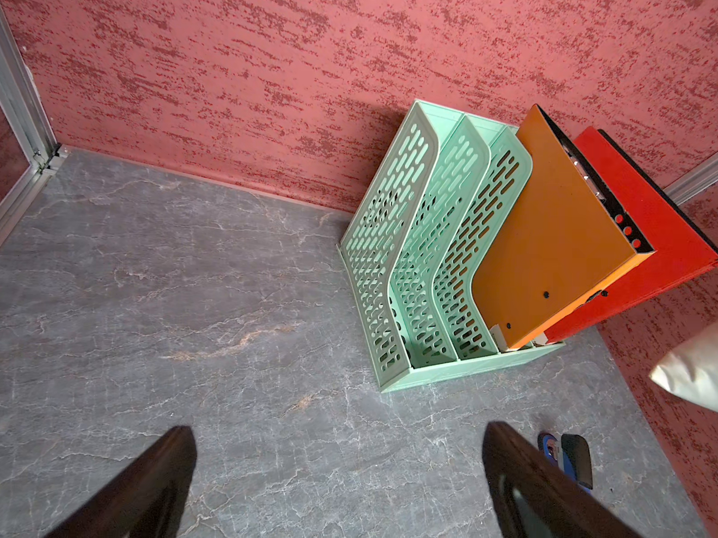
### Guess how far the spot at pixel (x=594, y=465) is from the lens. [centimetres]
About 54.1 cm

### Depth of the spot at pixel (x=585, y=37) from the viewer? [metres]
About 0.446 m

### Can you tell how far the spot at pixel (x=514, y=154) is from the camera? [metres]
About 0.435 m

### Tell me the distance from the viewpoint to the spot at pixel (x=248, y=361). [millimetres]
About 397 mm

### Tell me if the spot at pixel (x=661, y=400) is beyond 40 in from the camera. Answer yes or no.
No

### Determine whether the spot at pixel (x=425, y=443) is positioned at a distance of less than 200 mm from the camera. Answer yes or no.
No

